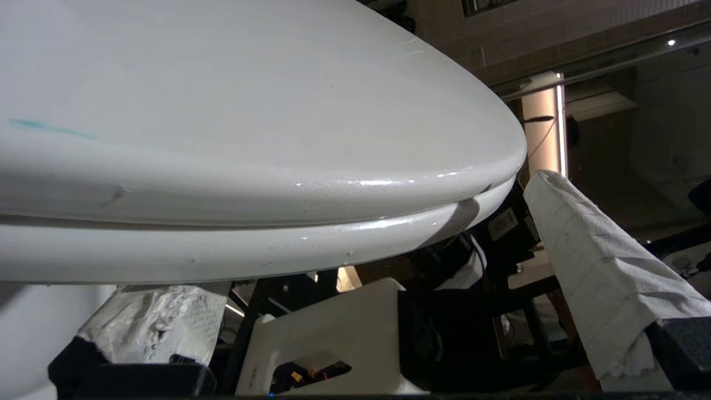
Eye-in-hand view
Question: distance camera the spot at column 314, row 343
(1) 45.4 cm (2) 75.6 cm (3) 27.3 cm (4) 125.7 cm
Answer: (1)

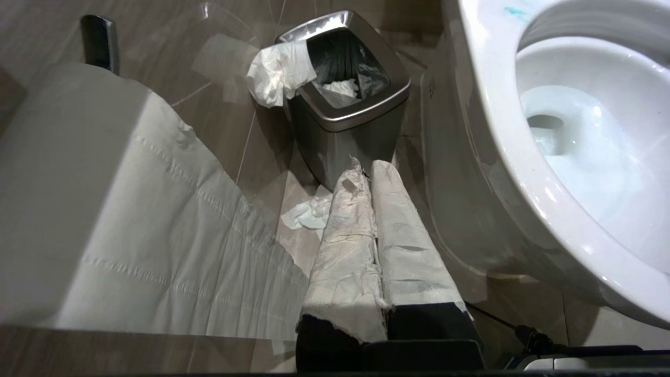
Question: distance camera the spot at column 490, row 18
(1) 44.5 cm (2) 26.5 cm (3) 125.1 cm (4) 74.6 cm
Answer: (1)

